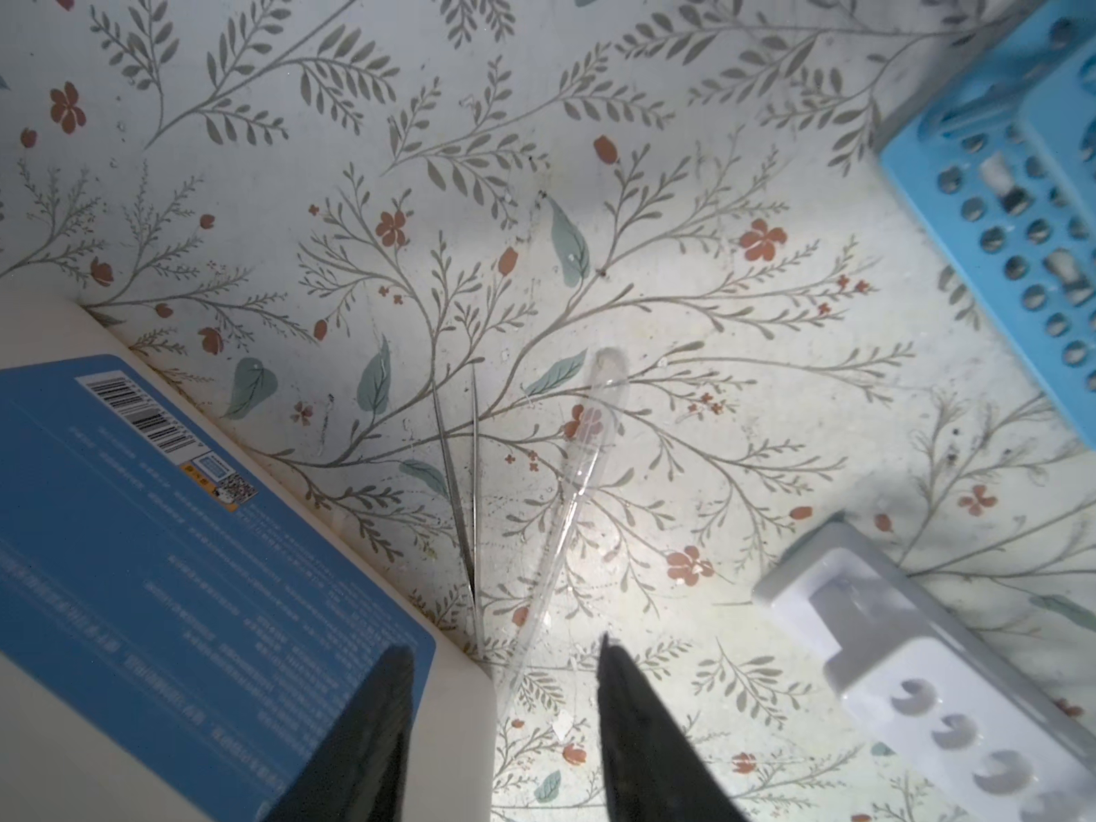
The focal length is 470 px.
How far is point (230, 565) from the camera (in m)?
0.16
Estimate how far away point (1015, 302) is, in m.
0.15
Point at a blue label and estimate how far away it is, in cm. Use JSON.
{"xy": [61, 508], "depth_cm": 13.6}
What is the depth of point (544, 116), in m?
0.17
